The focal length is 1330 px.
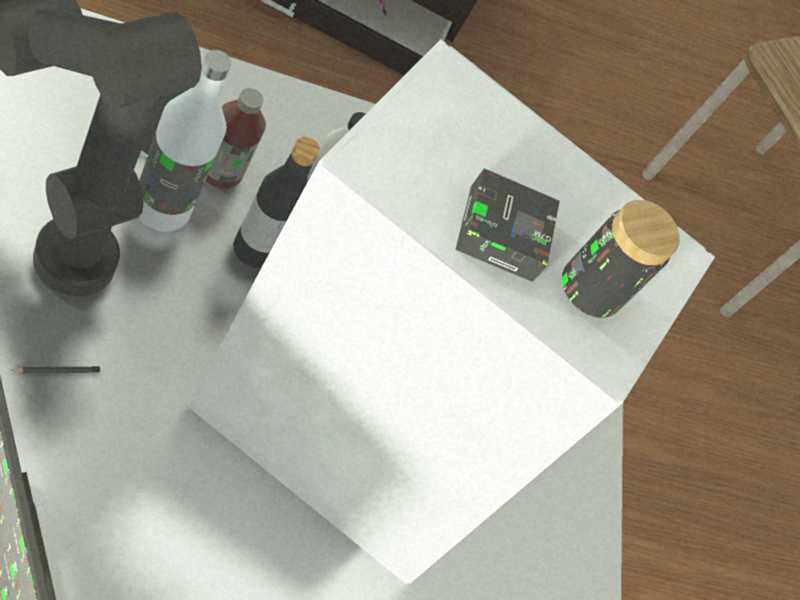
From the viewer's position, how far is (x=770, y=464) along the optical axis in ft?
9.374

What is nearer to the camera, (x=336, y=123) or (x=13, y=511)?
(x=13, y=511)

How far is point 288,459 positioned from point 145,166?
40.3 centimetres

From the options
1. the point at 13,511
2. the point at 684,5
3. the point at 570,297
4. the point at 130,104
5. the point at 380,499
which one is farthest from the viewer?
the point at 684,5

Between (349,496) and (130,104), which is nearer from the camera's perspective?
(130,104)

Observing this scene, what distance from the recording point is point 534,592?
162.8 centimetres

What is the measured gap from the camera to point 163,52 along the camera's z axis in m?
1.257

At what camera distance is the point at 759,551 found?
273.6cm

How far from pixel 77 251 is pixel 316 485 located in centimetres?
39.0

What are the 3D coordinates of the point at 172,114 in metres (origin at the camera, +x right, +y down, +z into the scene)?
(-0.262, -0.214, 1.528)

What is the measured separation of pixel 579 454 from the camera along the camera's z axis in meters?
1.750

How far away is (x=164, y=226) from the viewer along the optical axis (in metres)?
1.679

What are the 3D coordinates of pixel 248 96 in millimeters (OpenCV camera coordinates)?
(-187, -252, 1639)

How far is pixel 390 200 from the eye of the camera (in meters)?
1.172

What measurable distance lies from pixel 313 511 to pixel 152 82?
1.876 feet

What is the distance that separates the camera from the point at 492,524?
1653 mm

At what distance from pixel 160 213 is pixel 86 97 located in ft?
0.708

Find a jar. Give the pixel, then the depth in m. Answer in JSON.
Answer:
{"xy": [620, 258], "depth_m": 1.114}
